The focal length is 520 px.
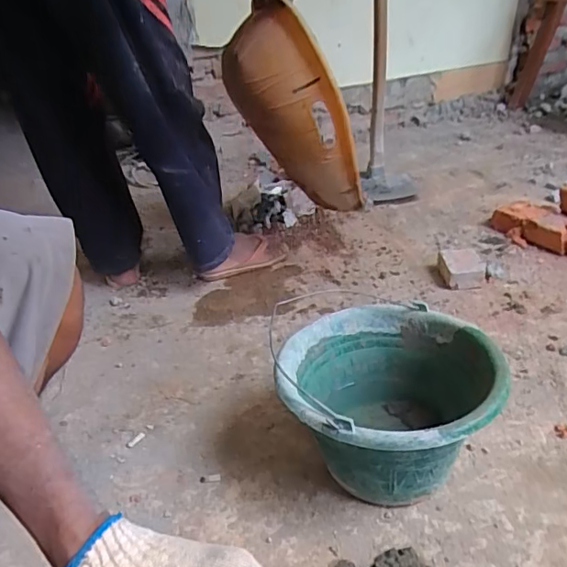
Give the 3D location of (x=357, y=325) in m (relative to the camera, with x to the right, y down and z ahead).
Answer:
(0.101, 0.060, 0.708)

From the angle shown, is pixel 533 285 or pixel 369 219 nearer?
pixel 533 285

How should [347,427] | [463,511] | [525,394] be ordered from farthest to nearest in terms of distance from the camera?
[525,394] > [463,511] > [347,427]

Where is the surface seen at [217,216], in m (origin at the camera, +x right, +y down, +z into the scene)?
(-0.120, -0.119, 0.975)

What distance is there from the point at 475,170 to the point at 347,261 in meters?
0.590

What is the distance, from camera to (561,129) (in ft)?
5.489

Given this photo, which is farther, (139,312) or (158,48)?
(139,312)

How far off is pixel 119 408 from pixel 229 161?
3.516 feet

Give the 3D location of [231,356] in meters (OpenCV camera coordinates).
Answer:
(-0.090, 0.130, 0.898)

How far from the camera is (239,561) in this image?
28.2 cm

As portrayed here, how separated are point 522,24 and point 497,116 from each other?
272mm

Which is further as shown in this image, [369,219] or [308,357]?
[369,219]

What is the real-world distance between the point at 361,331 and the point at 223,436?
25.3 centimetres

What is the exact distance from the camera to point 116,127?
1745 millimetres

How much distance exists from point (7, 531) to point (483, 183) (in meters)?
1.299

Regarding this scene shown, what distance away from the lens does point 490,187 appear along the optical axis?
1373mm

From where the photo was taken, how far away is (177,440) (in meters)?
0.740

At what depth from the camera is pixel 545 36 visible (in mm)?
1707

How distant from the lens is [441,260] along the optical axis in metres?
1.059

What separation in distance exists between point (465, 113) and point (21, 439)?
1844 millimetres

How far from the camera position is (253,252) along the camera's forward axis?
44.54 inches

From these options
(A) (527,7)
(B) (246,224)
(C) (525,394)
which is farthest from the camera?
(A) (527,7)

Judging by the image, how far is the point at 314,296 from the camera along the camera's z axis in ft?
3.383
